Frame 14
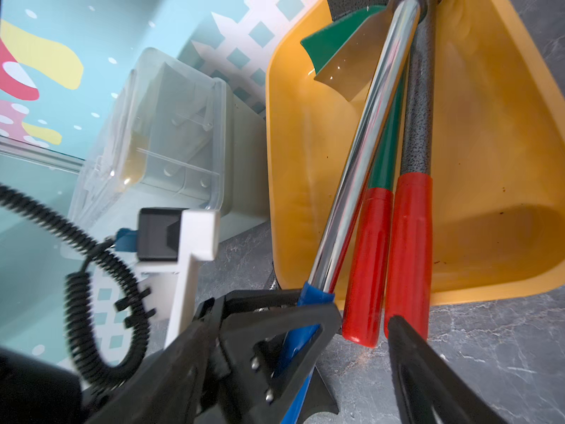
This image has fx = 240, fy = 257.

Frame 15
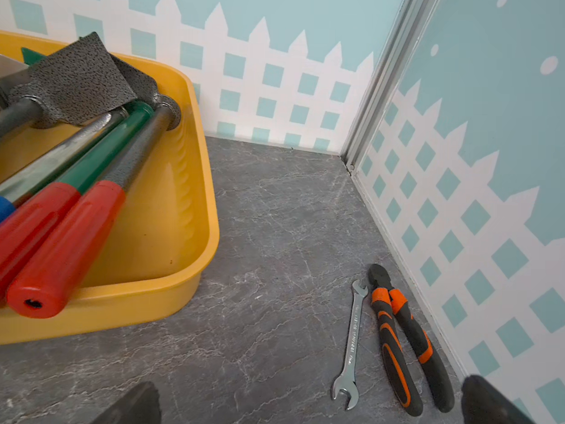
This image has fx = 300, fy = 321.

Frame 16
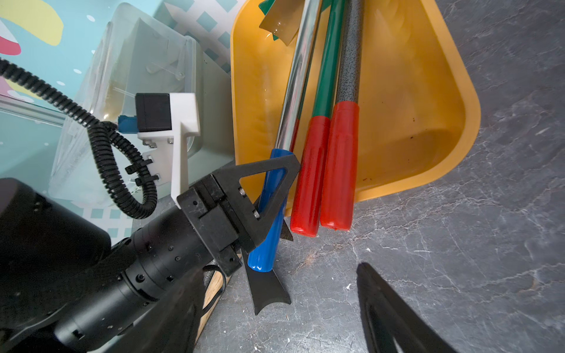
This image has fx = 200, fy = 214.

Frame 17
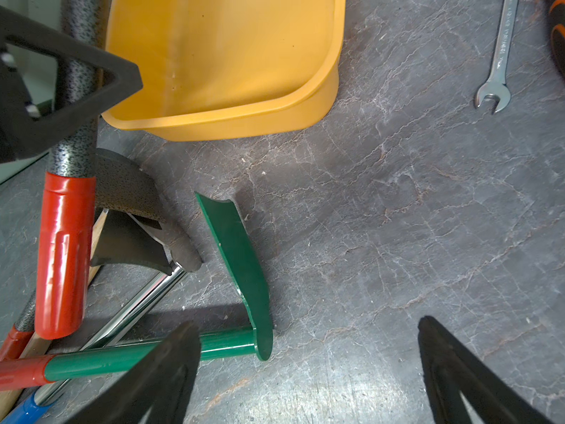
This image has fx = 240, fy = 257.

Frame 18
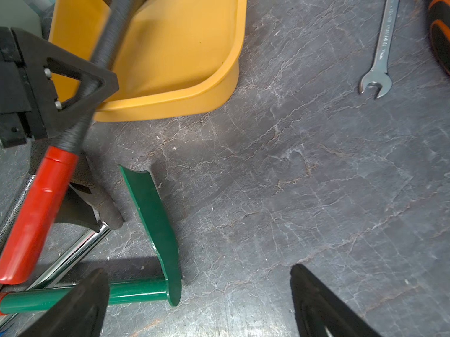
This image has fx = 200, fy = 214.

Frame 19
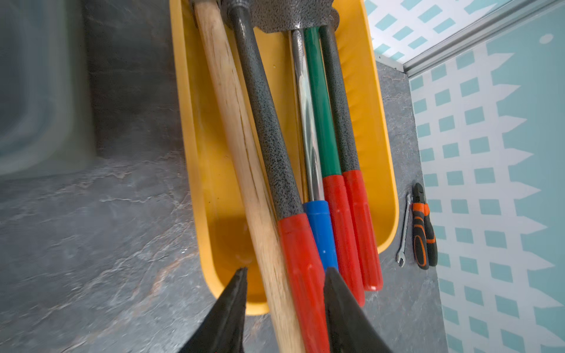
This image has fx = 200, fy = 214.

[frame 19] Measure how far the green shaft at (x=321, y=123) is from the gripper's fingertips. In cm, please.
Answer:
17.7 centimeters
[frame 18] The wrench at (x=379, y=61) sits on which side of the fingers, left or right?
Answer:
right
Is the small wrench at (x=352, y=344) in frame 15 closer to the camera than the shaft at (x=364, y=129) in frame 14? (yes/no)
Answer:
no
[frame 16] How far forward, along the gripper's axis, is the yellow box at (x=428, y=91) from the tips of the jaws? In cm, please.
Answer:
16.3 centimeters
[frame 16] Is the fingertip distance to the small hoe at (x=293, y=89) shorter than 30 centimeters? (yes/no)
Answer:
yes
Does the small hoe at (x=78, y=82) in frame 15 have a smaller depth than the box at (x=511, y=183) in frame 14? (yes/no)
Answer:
no
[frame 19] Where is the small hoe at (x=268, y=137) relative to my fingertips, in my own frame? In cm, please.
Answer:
1.4 centimeters to the left; 3.5 centimeters up; 10.6 centimeters forward
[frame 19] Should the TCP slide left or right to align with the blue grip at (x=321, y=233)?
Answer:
right
